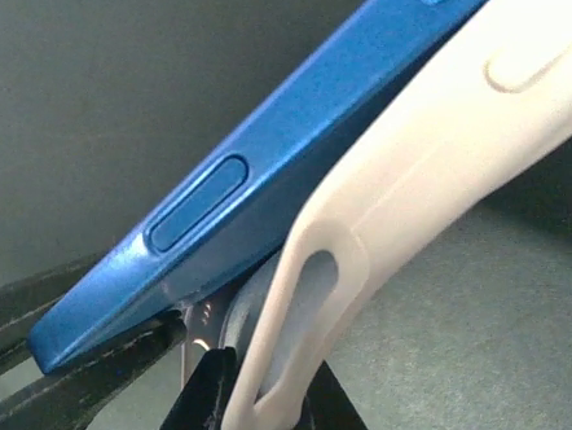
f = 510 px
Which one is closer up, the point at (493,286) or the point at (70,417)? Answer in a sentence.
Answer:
The point at (70,417) is closer.
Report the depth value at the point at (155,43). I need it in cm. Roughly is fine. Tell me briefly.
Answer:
18 centimetres or so.
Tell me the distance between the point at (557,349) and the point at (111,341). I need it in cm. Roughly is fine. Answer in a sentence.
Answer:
That's roughly 11 centimetres.
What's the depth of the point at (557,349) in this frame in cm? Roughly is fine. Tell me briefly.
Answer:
14 centimetres or so.
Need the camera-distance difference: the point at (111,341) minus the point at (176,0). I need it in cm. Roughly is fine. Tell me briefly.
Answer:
Around -9 centimetres, I think.
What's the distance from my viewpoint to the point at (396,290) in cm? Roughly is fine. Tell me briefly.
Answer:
Approximately 15 centimetres.
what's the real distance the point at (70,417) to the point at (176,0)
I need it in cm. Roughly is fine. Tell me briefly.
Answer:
roughly 14 centimetres
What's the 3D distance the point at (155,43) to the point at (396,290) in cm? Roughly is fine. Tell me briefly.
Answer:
Roughly 12 centimetres in a straight line.
